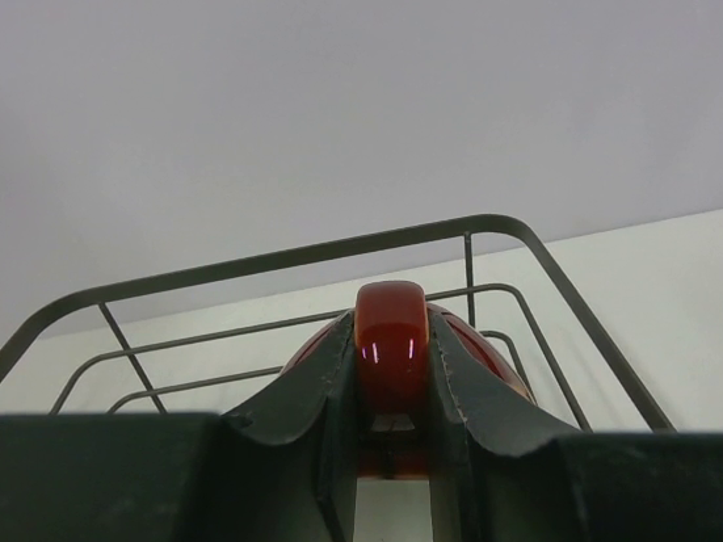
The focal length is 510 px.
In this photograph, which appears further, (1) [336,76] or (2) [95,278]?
(2) [95,278]

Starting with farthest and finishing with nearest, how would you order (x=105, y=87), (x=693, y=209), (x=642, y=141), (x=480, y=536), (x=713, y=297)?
(x=693, y=209) > (x=642, y=141) > (x=105, y=87) > (x=713, y=297) > (x=480, y=536)

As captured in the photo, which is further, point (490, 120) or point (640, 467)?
point (490, 120)

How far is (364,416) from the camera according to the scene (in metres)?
0.115

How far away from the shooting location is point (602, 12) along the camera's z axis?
1.065 ft

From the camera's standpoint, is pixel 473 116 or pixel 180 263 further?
pixel 180 263

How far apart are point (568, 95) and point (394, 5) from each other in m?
0.139

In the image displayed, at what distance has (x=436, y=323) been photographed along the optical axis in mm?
130

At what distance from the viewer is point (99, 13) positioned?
12.56 inches

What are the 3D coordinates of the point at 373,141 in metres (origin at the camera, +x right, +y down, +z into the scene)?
(0.009, -0.094, 0.371)

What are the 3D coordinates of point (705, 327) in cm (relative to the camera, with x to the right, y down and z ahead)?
(20.5, 3.4, 29.3)

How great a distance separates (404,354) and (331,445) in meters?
0.035

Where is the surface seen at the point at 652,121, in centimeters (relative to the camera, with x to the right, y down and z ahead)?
(21.8, -11.2, 36.7)

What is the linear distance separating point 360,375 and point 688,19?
0.363 m

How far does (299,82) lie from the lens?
1.134 feet

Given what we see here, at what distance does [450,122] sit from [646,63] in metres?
0.142

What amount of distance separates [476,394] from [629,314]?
274 mm

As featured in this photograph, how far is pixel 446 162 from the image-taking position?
38.2 centimetres

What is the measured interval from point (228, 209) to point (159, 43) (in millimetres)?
123

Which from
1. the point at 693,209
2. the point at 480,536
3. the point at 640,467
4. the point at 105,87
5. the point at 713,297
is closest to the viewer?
the point at 640,467

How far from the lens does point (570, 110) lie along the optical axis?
0.362 metres

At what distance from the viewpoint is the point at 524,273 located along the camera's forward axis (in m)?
0.371

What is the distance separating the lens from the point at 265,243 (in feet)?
1.369
